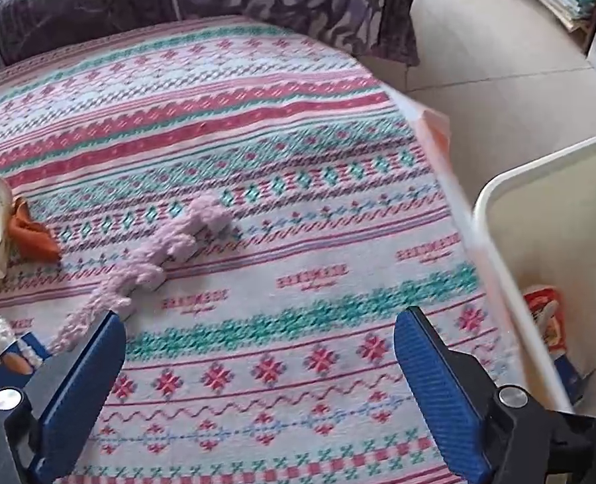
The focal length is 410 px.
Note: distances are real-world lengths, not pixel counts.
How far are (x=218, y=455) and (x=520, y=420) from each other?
0.548 feet

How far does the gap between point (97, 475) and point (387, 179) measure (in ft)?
0.839

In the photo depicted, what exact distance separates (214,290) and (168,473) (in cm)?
11.1

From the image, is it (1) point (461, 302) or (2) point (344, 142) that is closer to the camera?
(1) point (461, 302)

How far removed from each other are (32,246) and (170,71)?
0.205 meters

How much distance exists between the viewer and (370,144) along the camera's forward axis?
278mm

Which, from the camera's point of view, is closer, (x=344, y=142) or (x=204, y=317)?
(x=204, y=317)

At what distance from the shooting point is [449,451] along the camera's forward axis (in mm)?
78

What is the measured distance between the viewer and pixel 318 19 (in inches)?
17.90

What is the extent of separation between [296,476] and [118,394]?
0.362ft

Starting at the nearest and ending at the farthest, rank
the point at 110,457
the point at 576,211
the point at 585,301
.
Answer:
1. the point at 110,457
2. the point at 576,211
3. the point at 585,301

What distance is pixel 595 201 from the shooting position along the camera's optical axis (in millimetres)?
315

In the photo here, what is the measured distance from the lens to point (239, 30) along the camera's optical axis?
381 millimetres

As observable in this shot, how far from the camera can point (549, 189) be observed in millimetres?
274

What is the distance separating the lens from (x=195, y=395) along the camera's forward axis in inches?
8.16

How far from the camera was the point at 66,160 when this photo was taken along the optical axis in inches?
11.83

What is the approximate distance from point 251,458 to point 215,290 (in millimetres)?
101

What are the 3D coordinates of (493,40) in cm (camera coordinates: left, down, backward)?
(-44.1, -42.8, -74.5)

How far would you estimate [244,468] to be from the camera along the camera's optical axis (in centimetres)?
18.6

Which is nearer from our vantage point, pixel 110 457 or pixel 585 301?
pixel 110 457

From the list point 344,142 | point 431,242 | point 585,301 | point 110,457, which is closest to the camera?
point 110,457

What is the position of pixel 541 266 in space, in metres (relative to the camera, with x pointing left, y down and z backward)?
(-0.276, 0.032, -0.403)

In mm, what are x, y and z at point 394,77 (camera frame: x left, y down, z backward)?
(-185, -301, -703)
